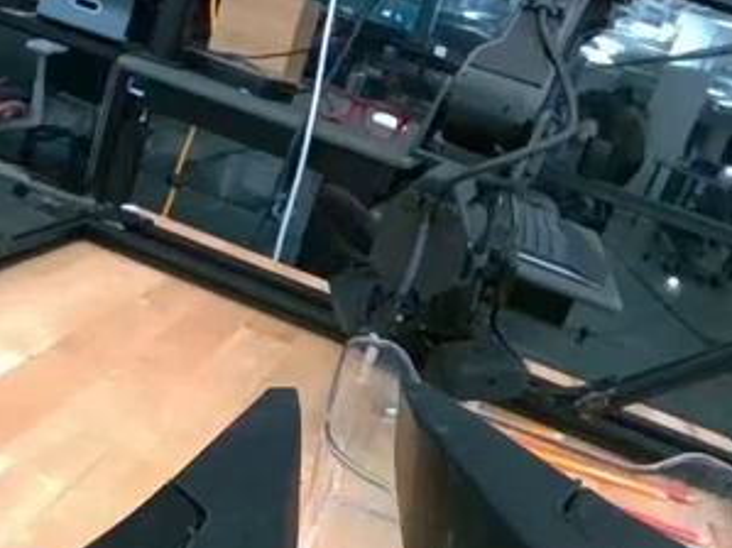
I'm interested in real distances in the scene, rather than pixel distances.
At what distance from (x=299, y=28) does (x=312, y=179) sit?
1.134 feet

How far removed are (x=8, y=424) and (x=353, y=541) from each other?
0.692ft

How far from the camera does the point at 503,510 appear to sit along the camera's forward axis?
7.0cm

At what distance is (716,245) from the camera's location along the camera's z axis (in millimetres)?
3682

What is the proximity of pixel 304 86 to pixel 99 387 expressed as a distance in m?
0.81

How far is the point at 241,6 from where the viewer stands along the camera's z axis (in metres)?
1.29

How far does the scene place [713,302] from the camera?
3.73m

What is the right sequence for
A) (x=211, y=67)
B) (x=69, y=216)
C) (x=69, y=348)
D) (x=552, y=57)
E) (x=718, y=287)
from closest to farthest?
(x=69, y=348)
(x=552, y=57)
(x=69, y=216)
(x=211, y=67)
(x=718, y=287)

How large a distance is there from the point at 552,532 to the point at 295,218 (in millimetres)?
1036

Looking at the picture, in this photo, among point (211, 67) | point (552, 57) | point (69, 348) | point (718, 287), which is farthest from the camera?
point (718, 287)

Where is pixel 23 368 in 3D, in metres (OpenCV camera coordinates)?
(-0.226, 0.062, 0.499)

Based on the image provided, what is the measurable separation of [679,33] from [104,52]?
106.34 inches

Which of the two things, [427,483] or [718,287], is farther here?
[718,287]

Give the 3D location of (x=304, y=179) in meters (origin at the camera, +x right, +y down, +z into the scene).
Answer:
(-0.086, -0.128, 1.079)

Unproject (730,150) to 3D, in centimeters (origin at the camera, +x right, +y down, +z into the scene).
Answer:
(156.4, -53.3, 361.6)

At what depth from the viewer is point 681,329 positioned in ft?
12.35

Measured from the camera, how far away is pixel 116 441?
1.514ft

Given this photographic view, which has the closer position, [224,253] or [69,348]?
[69,348]

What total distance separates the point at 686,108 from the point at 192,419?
352.7cm

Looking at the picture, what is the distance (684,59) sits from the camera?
3.58m

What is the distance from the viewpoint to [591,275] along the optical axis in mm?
1106

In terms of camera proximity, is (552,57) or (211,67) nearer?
(552,57)

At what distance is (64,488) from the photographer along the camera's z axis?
403 millimetres
